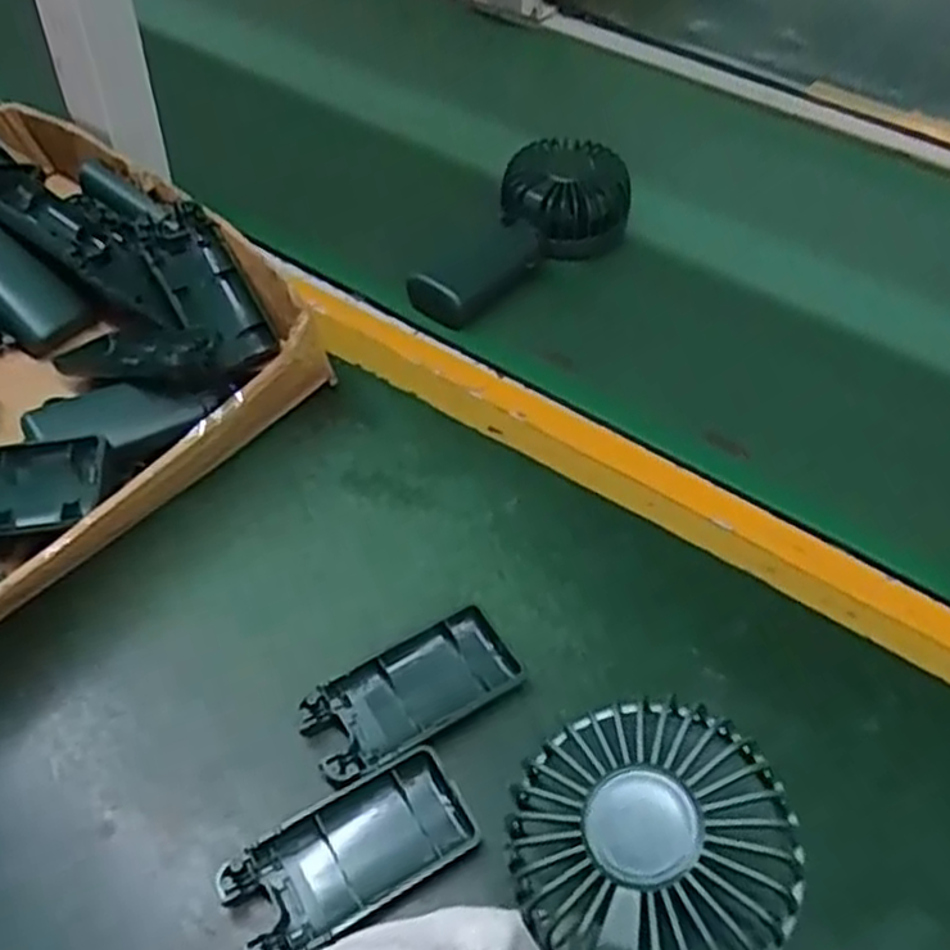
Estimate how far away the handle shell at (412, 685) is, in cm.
38.9
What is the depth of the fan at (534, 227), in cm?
58.2
